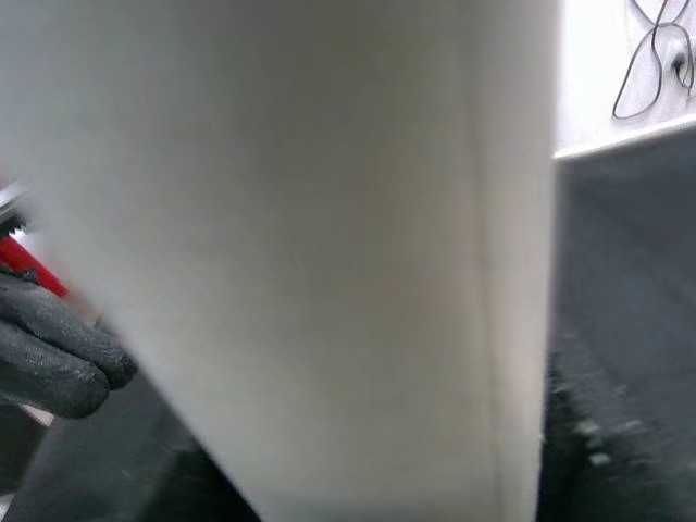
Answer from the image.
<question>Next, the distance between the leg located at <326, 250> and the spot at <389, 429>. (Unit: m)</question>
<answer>0.028 m</answer>
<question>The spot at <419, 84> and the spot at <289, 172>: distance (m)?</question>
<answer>0.014 m</answer>
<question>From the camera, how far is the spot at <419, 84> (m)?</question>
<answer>0.038 m</answer>
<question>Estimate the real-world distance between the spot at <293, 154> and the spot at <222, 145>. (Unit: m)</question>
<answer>0.007 m</answer>
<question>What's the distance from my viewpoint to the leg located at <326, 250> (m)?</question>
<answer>0.044 m</answer>
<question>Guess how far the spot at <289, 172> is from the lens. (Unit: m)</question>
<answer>0.041 m</answer>
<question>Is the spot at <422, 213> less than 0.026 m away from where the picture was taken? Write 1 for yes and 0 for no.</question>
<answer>0</answer>
